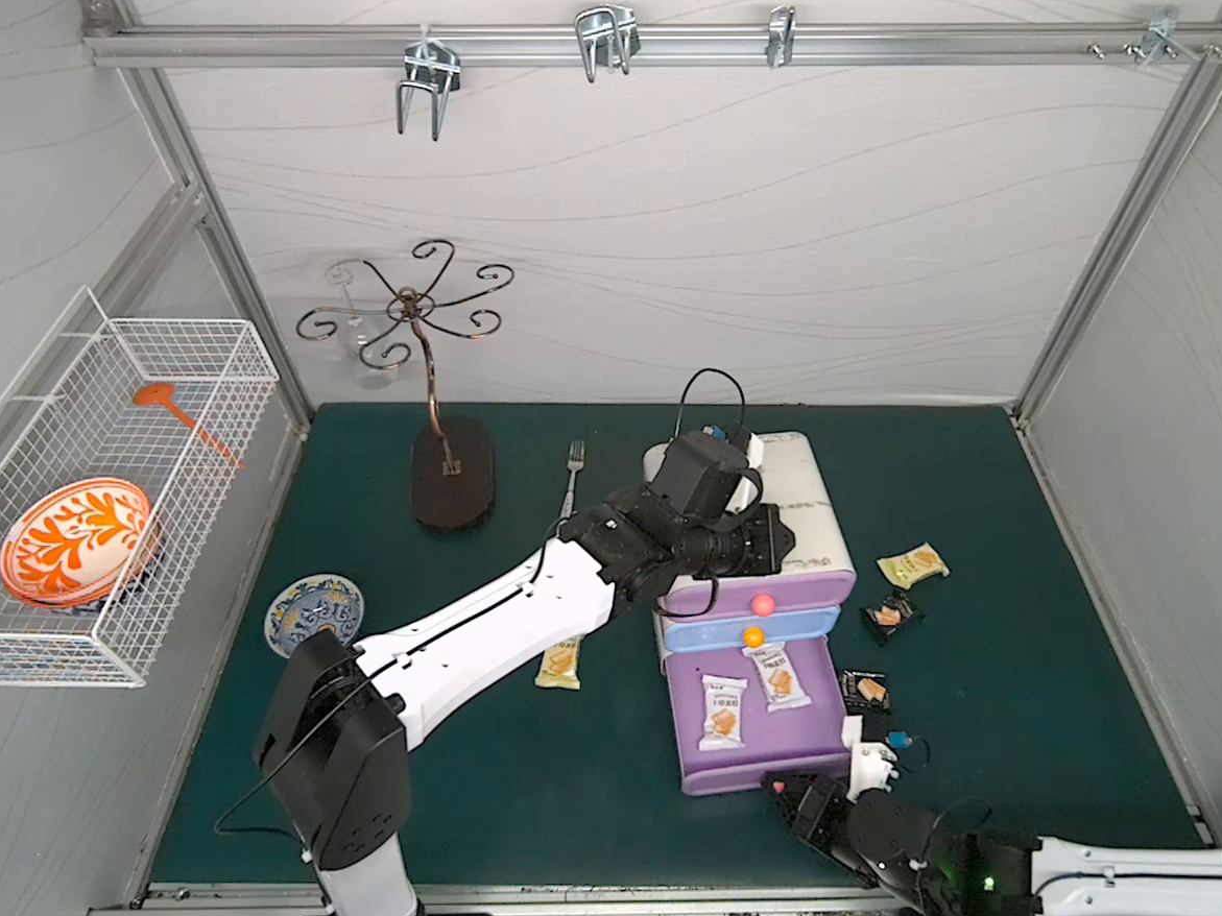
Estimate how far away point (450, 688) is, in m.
0.475
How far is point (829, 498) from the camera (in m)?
0.853
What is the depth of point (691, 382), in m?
0.616
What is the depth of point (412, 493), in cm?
109.6
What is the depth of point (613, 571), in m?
0.556
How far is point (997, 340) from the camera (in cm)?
116.5
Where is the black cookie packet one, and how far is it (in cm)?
(881, 623), 98.4 cm
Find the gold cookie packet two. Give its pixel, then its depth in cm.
(906, 570), 103.1 cm
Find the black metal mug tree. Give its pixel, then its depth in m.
(451, 467), 1.129 m
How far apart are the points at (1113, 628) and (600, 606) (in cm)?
84.6
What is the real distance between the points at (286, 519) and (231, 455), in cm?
39.8
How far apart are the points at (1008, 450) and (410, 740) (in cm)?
108.2
